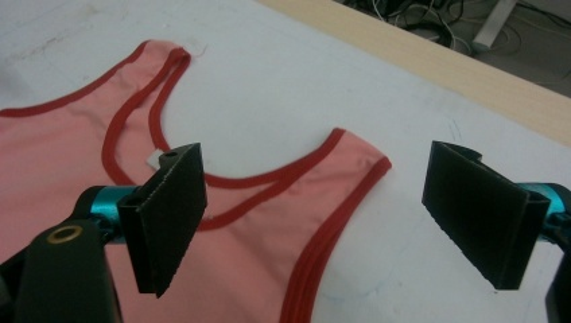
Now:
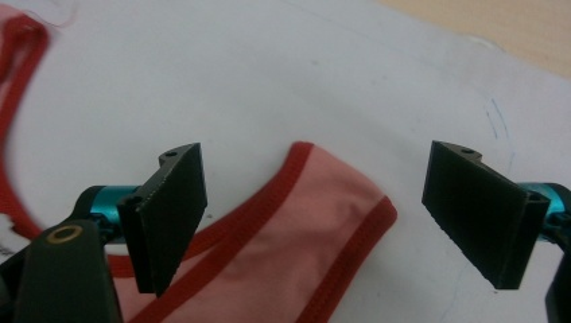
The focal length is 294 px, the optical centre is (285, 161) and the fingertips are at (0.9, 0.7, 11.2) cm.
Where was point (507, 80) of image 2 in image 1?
[463, 111]
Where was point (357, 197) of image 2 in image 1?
[370, 156]
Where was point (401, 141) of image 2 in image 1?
[398, 135]
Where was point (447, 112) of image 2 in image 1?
[426, 124]
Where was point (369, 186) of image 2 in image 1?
[377, 152]
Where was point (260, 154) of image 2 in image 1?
[313, 132]
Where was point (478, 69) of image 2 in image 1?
[447, 104]
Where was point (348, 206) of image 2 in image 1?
[364, 160]
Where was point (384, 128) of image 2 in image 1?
[388, 128]
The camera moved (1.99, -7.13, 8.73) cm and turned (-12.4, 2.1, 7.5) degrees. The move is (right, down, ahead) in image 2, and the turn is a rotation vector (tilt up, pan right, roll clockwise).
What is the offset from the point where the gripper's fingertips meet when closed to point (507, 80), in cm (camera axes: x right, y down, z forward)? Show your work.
Same point in image 1: (463, 111)
Lens distortion: small
Corrected for the turn = (463, 111) rotated by (12.4, -2.1, -7.5) degrees = (448, 20)
Shift in y = 20 - 80 = -60 px
Pixels from centre = 20 - 161 = -141 px
Depth = (focal length * move down - pixels from centre * move ahead) / shift = (294 * (-7.13) - (-141) * 8.73) / (-60) = (-2096.22 - (-1230.93)) / (-60) = -865.29 / (-60) = 14.4 cm
Right of the camera: about 11.0 cm
Down from the camera: about -4.0 cm
From the fingertips = (right, down, depth) - fingertips = (11.0, -4.0, 14.4) - (0.9, 0.7, 11.2) = (10.1, -4.7, 3.2) cm
Between the fingers? no
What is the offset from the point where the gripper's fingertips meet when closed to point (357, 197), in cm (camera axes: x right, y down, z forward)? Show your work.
Same point in image 1: (370, 156)
Lens distortion: small
Corrected for the turn = (370, 156) rotated by (12.4, -2.1, -7.5) degrees = (355, 81)
Shift in y = 81 - 197 = -116 px
Pixels from centre = 81 - 161 = -80 px
Depth = (focal length * move down - pixels from centre * move ahead) / shift = (294 * (-7.13) - (-80) * 8.73) / (-116) = (-2096.22 - (-698.4)) / (-116) = -1397.82 / (-116) = 12.1 cm
Right of the camera = (x - centre x) * depth / focal length = (357 - 285) * 12.1 / 294 = 3.0 cm
Down from the camera = (y - centre y) * depth / focal length = (197 - 161) * 12.1 / 294 = 1.5 cm
From the fingertips = (right, down, depth) - fingertips = (3.0, 1.5, 12.1) - (0.9, 0.7, 11.2) = (2.1, 0.8, 0.9) cm
Between the fingers? maybe
